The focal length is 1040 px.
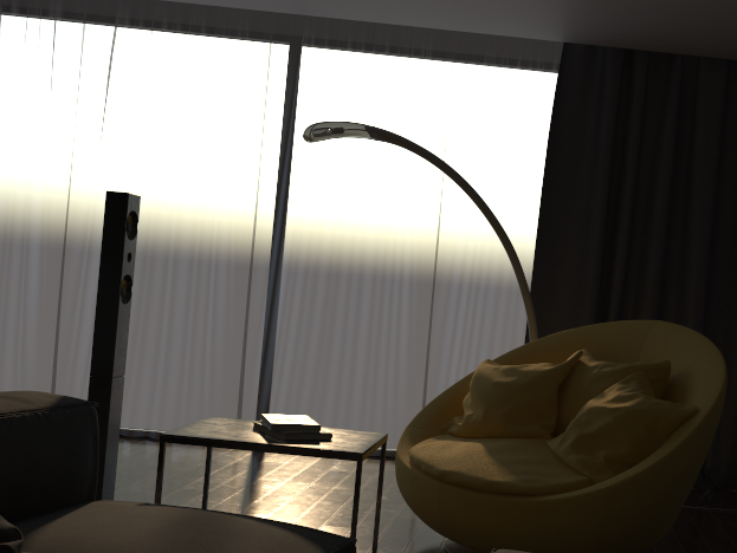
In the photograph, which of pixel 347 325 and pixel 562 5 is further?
pixel 347 325

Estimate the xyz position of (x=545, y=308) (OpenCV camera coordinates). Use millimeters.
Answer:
(1017, 187, 5914)

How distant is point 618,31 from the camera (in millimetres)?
5399

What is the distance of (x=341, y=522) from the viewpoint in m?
4.58

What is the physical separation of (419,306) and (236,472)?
1.49 metres

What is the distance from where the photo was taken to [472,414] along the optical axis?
450 cm

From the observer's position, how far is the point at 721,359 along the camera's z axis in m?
3.99

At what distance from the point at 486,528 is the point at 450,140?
309 cm

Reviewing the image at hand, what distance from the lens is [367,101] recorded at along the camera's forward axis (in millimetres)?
6404

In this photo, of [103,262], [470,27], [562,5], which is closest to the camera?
[103,262]

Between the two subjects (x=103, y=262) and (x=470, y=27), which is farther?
(x=470, y=27)

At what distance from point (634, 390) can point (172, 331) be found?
10.7 feet

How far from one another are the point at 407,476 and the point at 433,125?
2730 millimetres

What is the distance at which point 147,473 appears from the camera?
5423 mm

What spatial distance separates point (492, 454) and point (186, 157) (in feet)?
10.3

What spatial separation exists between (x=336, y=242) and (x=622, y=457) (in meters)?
2.99

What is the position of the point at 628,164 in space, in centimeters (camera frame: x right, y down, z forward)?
(149, -64, 585)

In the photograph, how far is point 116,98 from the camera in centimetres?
646

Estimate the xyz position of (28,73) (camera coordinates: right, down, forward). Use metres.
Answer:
(-1.97, -1.19, 6.53)

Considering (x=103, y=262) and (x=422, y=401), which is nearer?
(x=103, y=262)

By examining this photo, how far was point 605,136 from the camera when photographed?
5.83 metres

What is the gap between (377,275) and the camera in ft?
20.9

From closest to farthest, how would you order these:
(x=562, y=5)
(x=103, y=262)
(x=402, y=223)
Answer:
(x=103, y=262) < (x=562, y=5) < (x=402, y=223)
